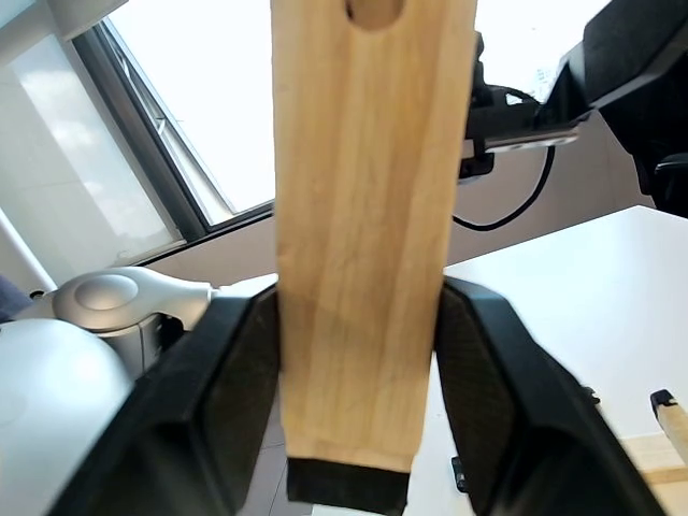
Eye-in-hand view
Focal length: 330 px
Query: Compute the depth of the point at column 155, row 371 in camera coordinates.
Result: Its depth is about 60 millimeters.
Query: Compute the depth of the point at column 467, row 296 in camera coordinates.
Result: Its depth is about 74 millimeters.
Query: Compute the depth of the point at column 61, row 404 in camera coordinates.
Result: Its depth is about 155 millimeters.
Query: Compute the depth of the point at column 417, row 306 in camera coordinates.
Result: Its depth is about 83 millimeters.
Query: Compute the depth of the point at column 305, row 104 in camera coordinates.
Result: Its depth is about 75 millimeters.
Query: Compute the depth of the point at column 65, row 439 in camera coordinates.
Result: Its depth is about 149 millimeters.
